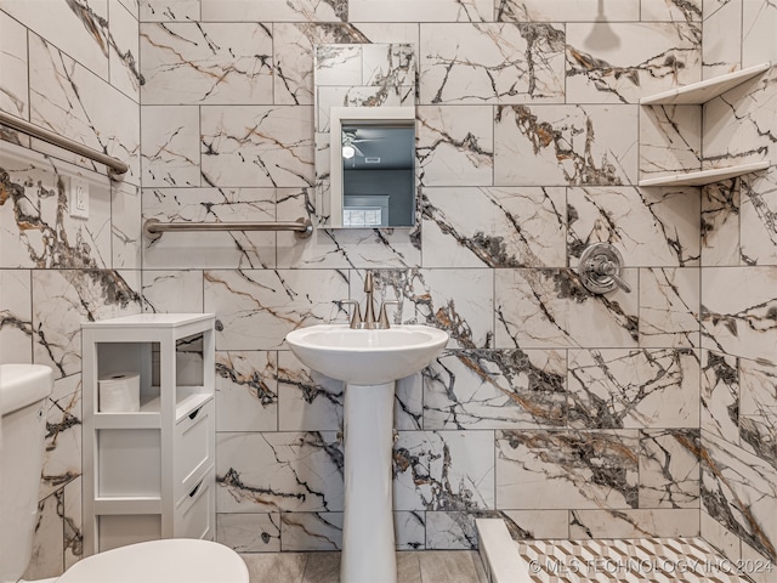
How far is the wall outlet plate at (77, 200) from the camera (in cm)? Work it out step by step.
Endpoints: (77, 177), (78, 218)
Actual size ≈ 12.7 cm
Size in pixels = √((78 - 77)² + (218 - 177)²) = 41 px
Focal length ≈ 450 px
Distance = focal length · actual size / size in pixels = 450 · 12.7 / 41 = 139.4 cm
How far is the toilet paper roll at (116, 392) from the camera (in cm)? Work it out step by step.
Endpoints: (98, 392), (139, 392)
Actual size ≈ 12.9 cm
Size in pixels = 139 - 98 = 41 px
Distance = focal length · actual size / size in pixels = 450 · 12.9 / 41 = 141.6 cm
